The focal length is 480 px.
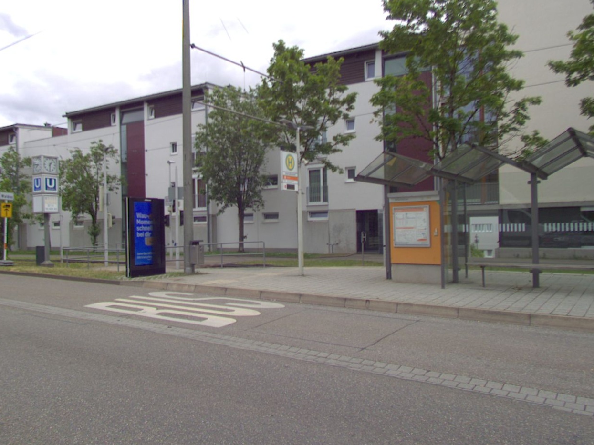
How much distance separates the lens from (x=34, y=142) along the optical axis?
133ft

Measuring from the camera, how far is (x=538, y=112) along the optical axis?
2310 centimetres

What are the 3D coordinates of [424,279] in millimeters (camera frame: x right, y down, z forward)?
(2739, 1213, 10893)

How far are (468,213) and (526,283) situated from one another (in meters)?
1.97

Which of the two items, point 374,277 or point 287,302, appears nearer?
point 287,302

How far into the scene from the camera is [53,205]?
1880 centimetres

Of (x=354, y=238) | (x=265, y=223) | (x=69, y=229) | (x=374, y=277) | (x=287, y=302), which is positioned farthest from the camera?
(x=69, y=229)

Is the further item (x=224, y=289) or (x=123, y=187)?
(x=123, y=187)

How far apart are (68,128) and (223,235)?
1674cm

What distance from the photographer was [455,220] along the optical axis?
1084 centimetres

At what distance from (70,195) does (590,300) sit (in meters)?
30.4

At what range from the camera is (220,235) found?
103 ft

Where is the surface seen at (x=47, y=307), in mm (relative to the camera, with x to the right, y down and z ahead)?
(-5533, 1847, 9945)

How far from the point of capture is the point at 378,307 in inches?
344

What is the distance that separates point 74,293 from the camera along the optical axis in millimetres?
12019

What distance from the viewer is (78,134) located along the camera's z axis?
36292mm

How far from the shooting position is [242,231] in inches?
1107

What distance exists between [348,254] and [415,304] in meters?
18.8

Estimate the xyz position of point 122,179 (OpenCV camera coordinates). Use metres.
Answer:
(-12.18, -2.94, 32.03)

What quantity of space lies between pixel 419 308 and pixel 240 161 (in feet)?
62.6

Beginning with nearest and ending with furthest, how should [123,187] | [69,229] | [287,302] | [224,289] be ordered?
[287,302], [224,289], [123,187], [69,229]

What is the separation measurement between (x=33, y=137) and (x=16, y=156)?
11.4 feet

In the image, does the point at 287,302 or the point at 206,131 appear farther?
the point at 206,131
